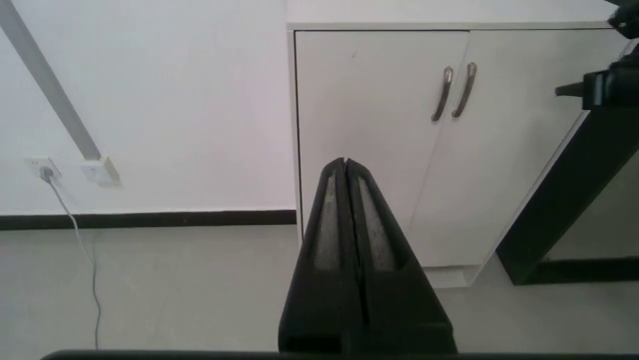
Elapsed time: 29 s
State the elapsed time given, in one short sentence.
The elapsed time is 29 s.
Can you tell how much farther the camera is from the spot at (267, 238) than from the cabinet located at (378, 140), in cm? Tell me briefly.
Estimated 50.7 cm.
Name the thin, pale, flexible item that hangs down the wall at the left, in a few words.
A power cord
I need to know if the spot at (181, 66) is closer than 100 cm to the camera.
yes
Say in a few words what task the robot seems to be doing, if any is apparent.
No clear task; gripper is empty
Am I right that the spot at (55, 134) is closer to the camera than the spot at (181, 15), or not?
no
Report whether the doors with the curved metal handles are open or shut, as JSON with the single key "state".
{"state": "shut"}
